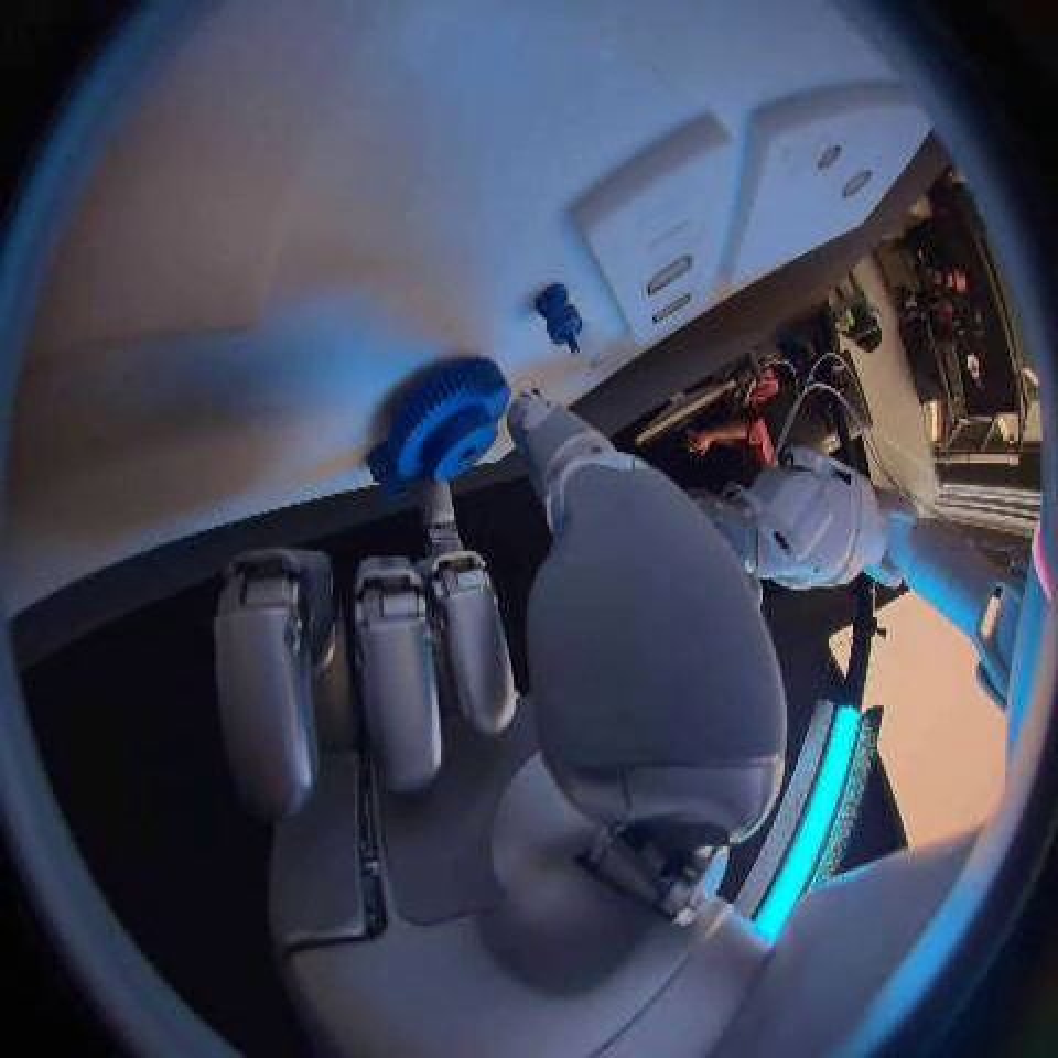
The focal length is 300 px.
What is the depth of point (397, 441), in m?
0.115
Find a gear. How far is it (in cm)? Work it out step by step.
Pixel: (450, 422)
Endpoints: (391, 495), (493, 359)
Apparent size = √((493 - 391)² + (495 - 359)²) = 170 px
Real size ≈ 7.3 cm
Depth = focal length · real size / apparent size = 300 · 7.3 / 170 = 12.9 cm
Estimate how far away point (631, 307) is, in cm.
11.8
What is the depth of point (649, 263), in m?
0.090
